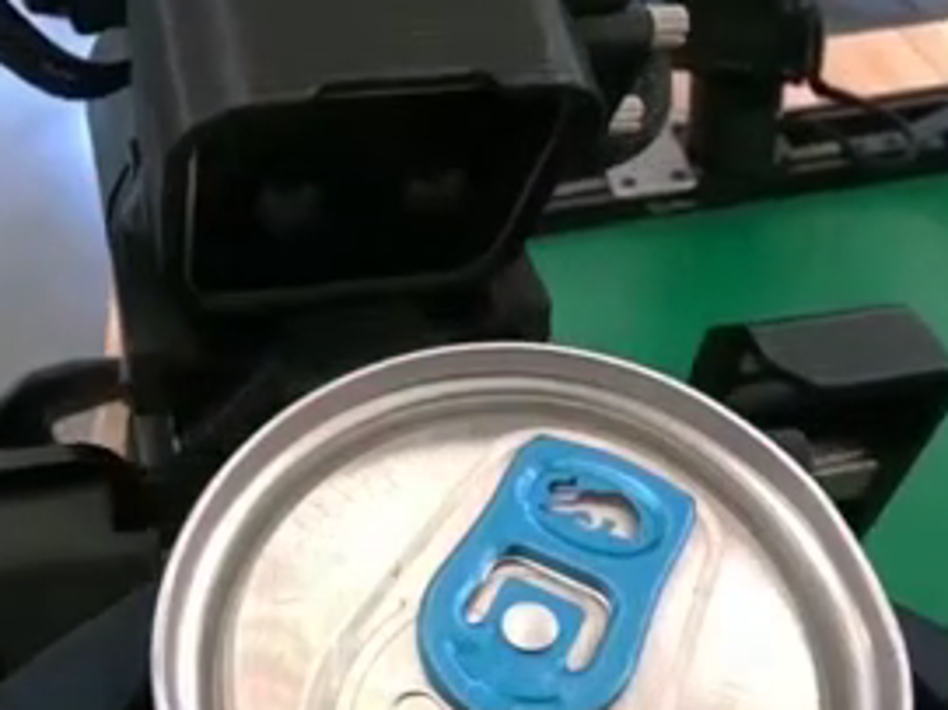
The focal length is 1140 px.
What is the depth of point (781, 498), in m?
0.09
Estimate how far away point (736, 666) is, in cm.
8.1
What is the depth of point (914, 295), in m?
0.69
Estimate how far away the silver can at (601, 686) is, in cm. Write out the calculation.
Physical span ≈ 5.2 cm
Edges: (155, 691), (907, 684)
Span in pixels = √((907 − 155)² + (691 − 684)²) = 752 px
Depth = focal length × physical span ÷ span in pixels = 1140 × 5.2 ÷ 752 = 7.9 cm
